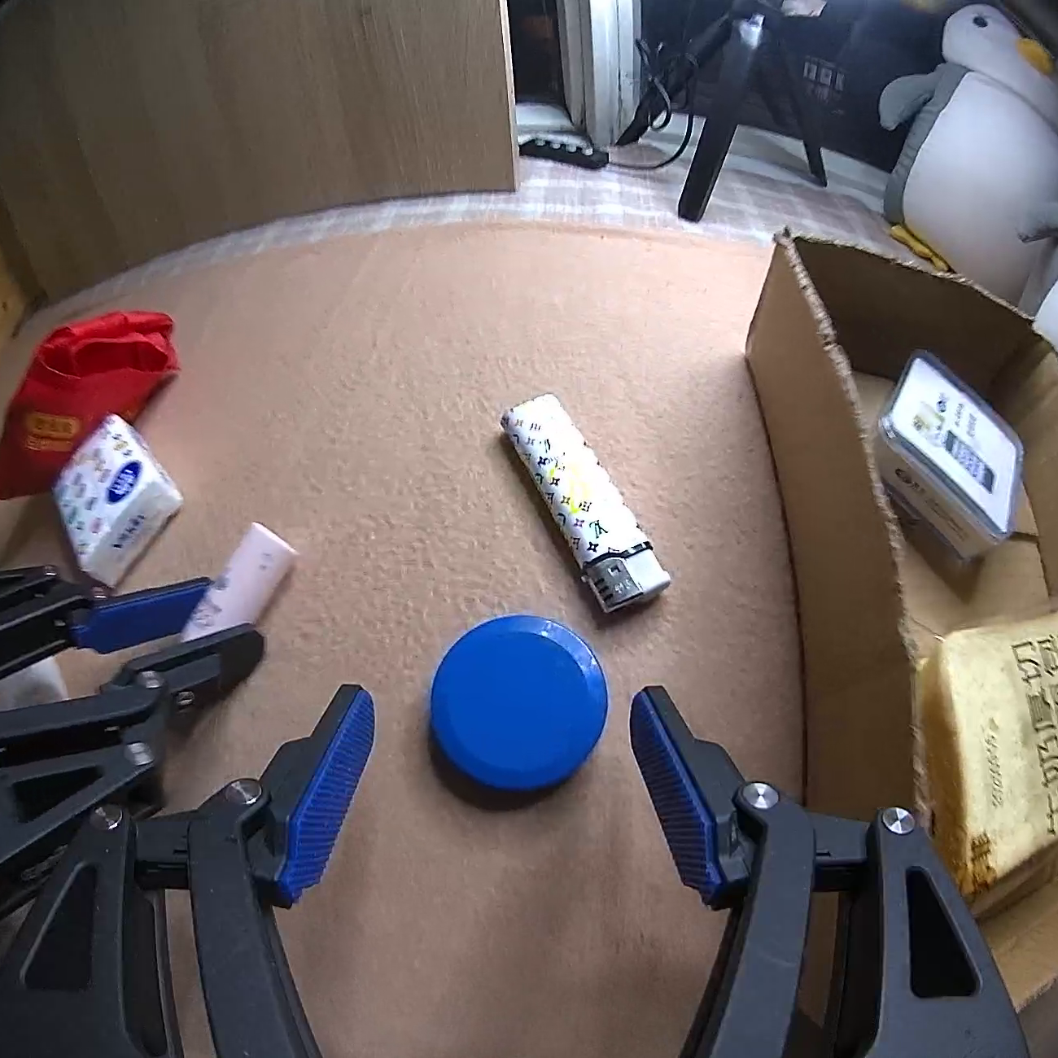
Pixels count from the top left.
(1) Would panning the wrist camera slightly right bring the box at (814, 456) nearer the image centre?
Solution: Yes.
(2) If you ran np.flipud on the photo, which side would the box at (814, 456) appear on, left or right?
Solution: Right.
